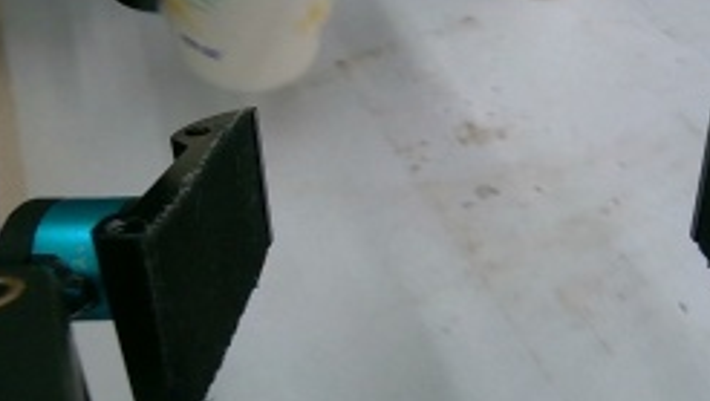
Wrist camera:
- distance the surface at (454, 38) to the surface at (494, 186) (centimeters): 9
- the surface at (316, 194) camera range (centimeters): 25
- camera-nearest of the surface at (454, 38) and the surface at (708, 388): surface at (708, 388)
- measured depth of the surface at (682, 301) (centimeters): 21
- depth to the surface at (541, 70) (centimeters): 28
- sensor-to-surface at (494, 186) distance (centimeters): 25
- the surface at (301, 301) depth (from camera) (centimeters): 23
